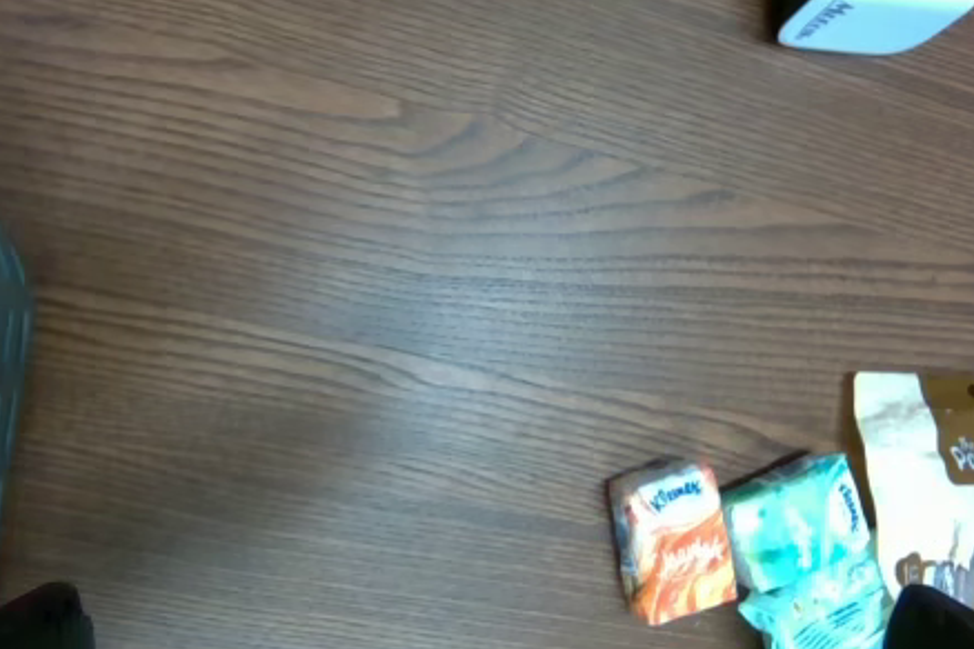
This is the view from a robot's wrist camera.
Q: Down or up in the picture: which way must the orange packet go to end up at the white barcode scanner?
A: up
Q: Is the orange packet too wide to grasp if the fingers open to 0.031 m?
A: Yes
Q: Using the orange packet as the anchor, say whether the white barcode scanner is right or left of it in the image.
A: right
